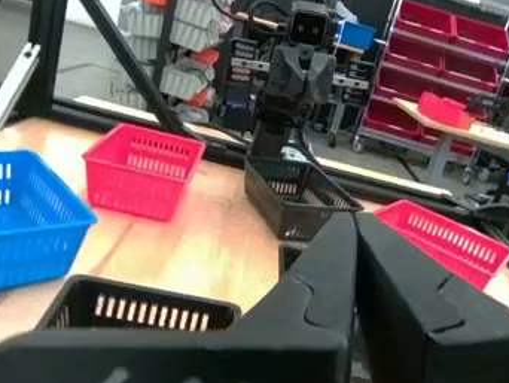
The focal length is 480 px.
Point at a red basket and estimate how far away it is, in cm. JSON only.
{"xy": [423, 225], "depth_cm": 62.2}
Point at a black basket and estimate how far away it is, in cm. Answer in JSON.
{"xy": [98, 303], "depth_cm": 30.8}
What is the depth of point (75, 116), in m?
0.720
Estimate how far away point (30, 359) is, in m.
0.035
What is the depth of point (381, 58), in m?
4.334
